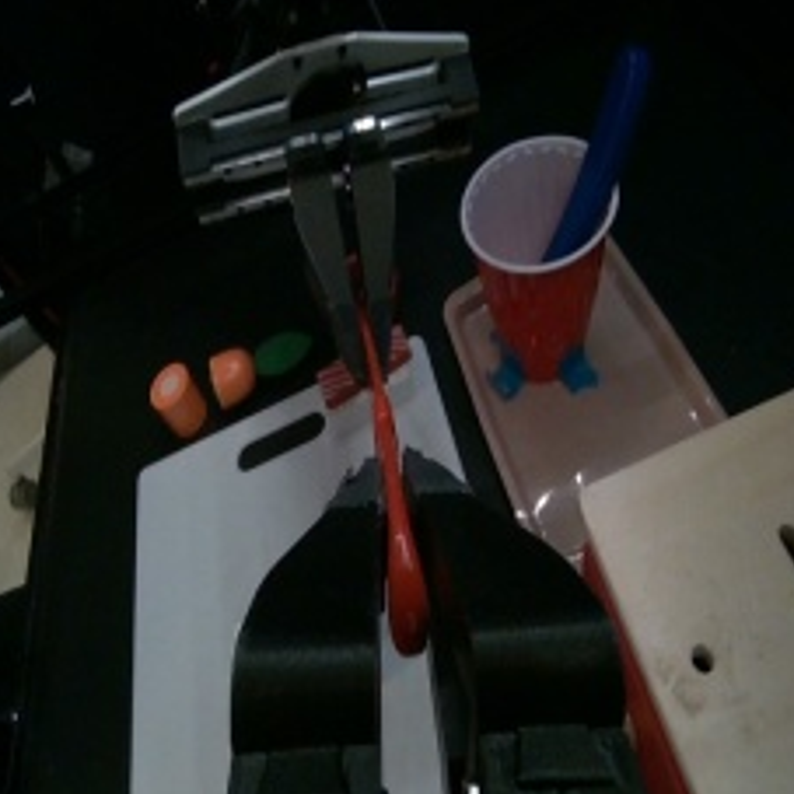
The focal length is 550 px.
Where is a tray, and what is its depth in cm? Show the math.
Location: (550, 442)
Endpoints: (491, 444), (671, 329)
Size in the image = sqrt((671 - 491)**2 + (444 - 329)**2) = 214 px
Physical size ~ 15.4 cm
Depth = focal length * physical size / size in the image = 550 * 15.4 / 214 = 39.6 cm
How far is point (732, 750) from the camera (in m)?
0.214
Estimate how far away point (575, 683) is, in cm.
7.1
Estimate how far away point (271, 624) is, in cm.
7.5
